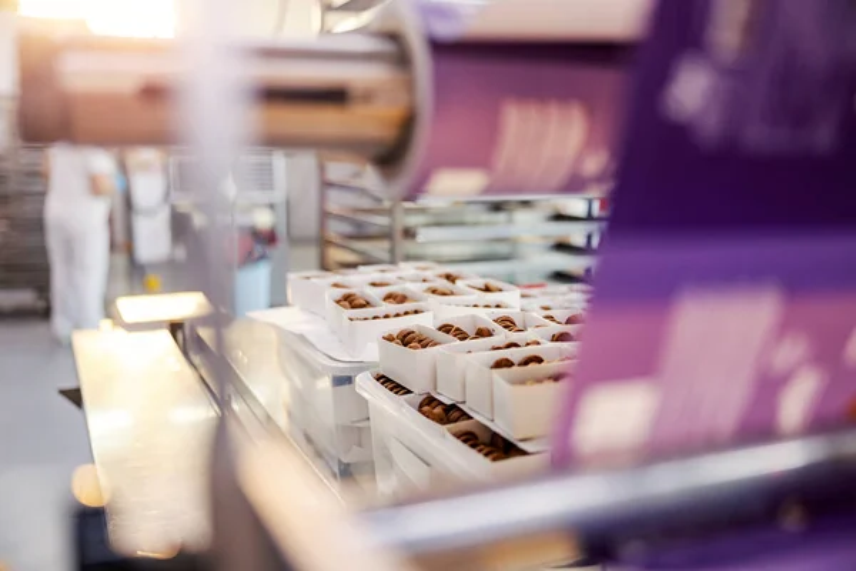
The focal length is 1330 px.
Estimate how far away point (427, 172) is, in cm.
138.4
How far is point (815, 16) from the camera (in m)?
1.423
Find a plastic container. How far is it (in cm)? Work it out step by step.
Pixel: (427, 447)
Edges: (371, 427), (542, 470)
Apparent span = sqrt((542 - 371)^2 + (470 - 427)^2) = 176 px
Actual span: about 30.2 cm
Distance from the camera = focal length * actual span / apparent span = 1330 * 30.2 / 176 = 228.2 cm
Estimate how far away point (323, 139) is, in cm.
135.9
